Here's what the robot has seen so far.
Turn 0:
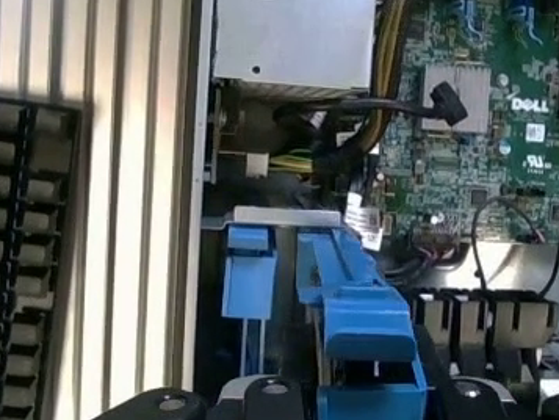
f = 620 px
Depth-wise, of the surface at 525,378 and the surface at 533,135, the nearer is the surface at 525,378.
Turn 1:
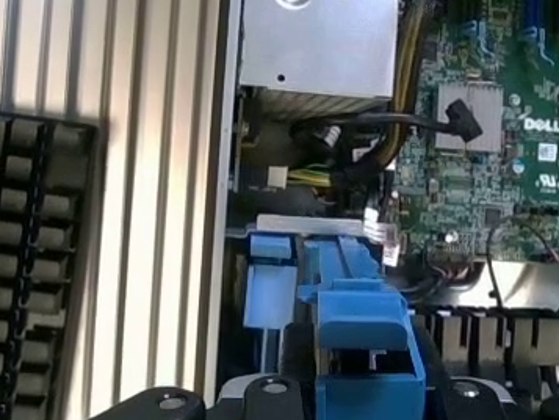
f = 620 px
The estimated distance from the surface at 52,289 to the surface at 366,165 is 198 millimetres.
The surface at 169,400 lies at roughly 108 millimetres from the camera.
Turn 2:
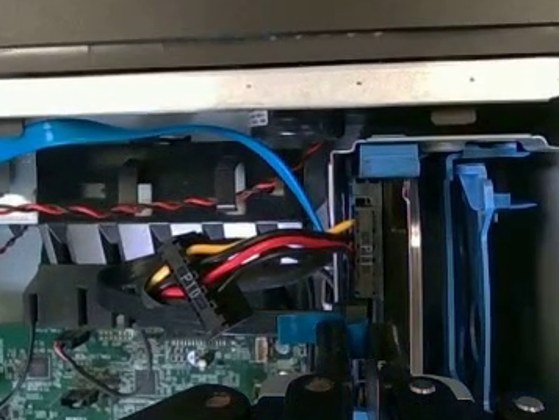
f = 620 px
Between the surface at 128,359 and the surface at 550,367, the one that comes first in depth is the surface at 550,367.
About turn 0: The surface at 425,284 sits 411 millimetres from the camera.
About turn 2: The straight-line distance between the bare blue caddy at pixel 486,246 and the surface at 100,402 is 230 millimetres.
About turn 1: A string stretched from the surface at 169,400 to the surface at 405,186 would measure 309 millimetres.
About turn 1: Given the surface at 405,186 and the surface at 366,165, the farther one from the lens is the surface at 405,186.
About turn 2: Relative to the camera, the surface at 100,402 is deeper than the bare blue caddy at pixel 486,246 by 144 millimetres.
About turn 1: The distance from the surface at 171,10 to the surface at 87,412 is 267 millimetres.
